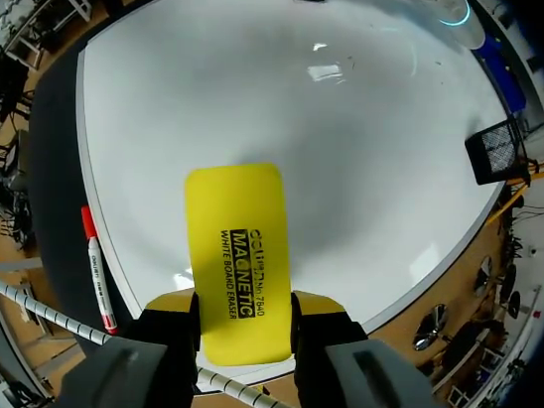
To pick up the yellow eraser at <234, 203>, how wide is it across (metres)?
0.048 m
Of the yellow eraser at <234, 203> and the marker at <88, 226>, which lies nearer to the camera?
the yellow eraser
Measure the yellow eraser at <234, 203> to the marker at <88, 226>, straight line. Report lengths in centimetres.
19.5 cm
